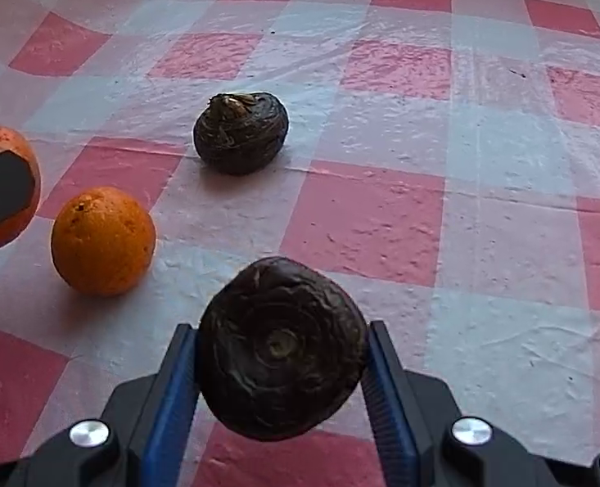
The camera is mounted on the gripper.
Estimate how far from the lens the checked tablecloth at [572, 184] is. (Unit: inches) About 7.6 in.
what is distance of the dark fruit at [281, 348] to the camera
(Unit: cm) About 10.9 cm.
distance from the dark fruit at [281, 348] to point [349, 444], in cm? About 4.7 cm.
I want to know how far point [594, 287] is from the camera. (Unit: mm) About 159 mm.
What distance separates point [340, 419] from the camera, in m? About 0.140 m.
